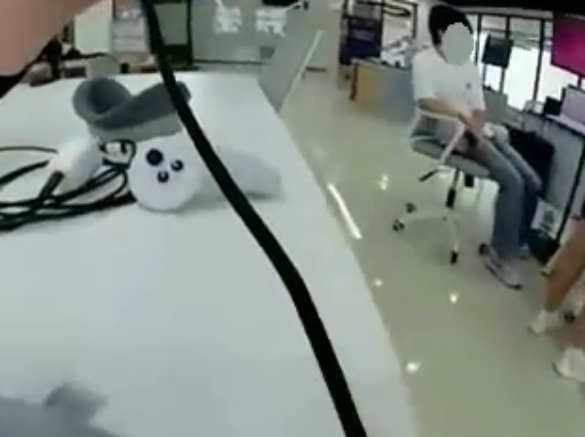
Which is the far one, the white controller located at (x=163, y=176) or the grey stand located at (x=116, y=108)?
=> the grey stand
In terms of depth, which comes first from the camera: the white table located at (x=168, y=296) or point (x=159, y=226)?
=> the white table located at (x=168, y=296)
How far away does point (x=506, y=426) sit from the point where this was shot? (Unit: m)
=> 1.158 metres
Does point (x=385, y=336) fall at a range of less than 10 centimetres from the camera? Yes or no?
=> no
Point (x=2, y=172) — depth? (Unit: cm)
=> 37.2 centimetres
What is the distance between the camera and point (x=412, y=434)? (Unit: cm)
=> 15.9 centimetres
